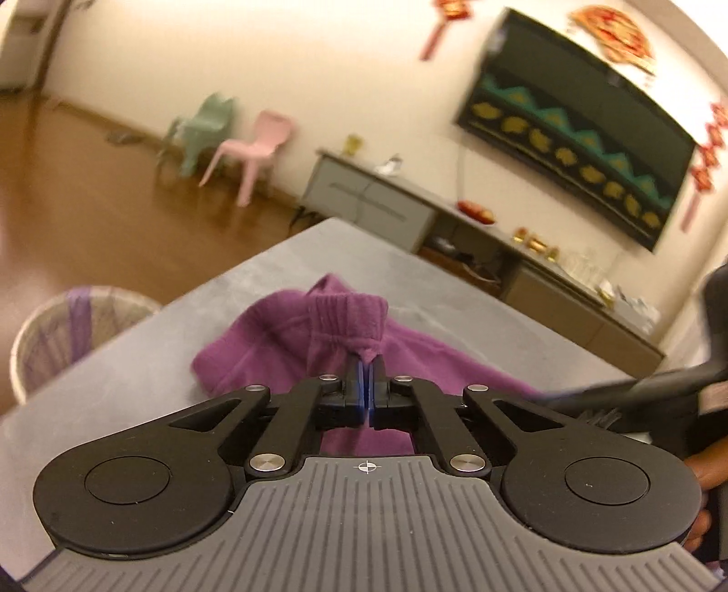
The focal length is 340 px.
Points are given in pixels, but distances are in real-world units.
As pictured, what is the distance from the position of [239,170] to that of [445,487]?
7.501 ft

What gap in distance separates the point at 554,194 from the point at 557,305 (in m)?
0.66

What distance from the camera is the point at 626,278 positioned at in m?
1.75

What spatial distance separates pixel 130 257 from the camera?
95.0cm

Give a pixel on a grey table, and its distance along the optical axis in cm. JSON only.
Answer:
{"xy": [137, 364], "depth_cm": 17.6}

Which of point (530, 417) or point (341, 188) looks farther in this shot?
point (341, 188)

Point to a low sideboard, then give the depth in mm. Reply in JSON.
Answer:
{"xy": [378, 201], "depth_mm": 1611}

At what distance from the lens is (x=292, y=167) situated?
2.01 m

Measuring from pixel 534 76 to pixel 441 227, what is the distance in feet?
3.37

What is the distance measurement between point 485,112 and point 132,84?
2.85m

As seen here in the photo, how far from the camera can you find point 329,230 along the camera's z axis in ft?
1.79

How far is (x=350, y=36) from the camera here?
166.0 centimetres

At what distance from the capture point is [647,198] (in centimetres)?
146.7

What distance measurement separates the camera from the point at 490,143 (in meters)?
1.63

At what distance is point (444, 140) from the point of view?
5.795 ft

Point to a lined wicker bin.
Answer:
[68,333]

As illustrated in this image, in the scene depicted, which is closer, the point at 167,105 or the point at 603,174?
the point at 603,174

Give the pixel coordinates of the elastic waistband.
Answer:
(351,314)

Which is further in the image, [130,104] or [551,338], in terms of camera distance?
[130,104]

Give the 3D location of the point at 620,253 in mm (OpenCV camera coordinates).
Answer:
(1547, -206, 1710)

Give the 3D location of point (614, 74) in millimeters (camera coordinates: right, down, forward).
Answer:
(1385, -1212, 1285)
